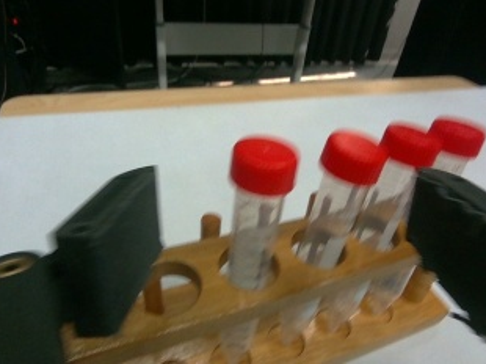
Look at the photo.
Edge to edge, how wide is the red cap near column 265, row 159? -> 1.9cm
At what distance from the camera does the red cap near column 265, row 159 appear? -> 10.2cm
